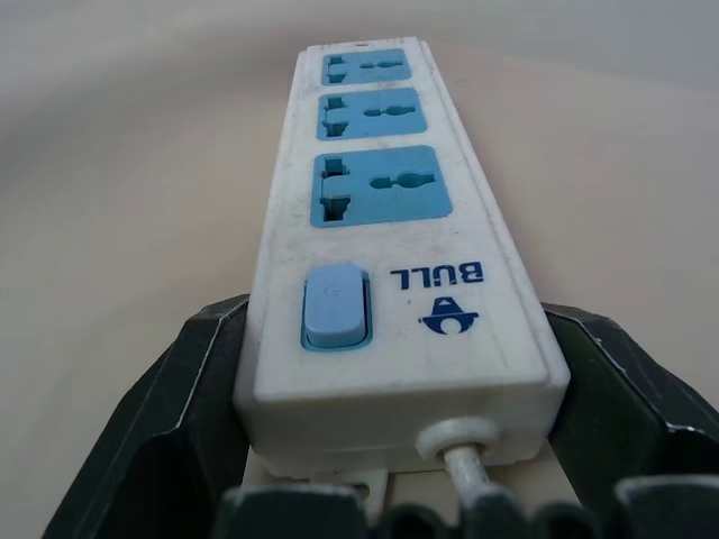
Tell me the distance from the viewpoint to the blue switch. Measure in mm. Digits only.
76
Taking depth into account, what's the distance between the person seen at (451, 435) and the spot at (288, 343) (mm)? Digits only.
not in this picture
